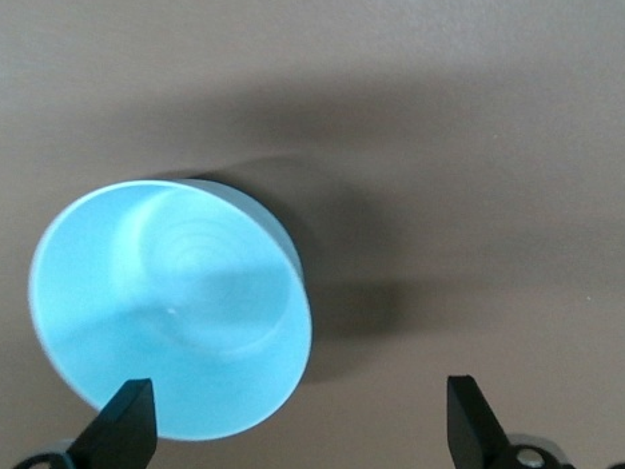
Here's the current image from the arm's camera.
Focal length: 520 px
Question: Of the spot at x=7, y=454 and the blue bowl at x=170, y=306, which one is farther from the camera? Answer in JSON.
Answer: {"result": "spot at x=7, y=454"}

Question: In this photo, does the spot at x=534, y=191 lie less than 430mm from the point the shot was taken from? Answer in JSON.
Answer: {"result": true}

Question: what is distance of the spot at x=530, y=341 to the camera
[millimetres] Answer in JSON.
Answer: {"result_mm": 254}

Question: Camera distance of the spot at x=620, y=314? [millimetres] Answer in JSON.
Answer: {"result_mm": 242}

Question: Depth to the spot at x=147, y=144, please. [millimetres] Answer in JSON.
Answer: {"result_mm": 250}

Question: How far from the camera would you say the spot at x=198, y=417 is? [millimetres] Answer in JSON.
Answer: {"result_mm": 250}

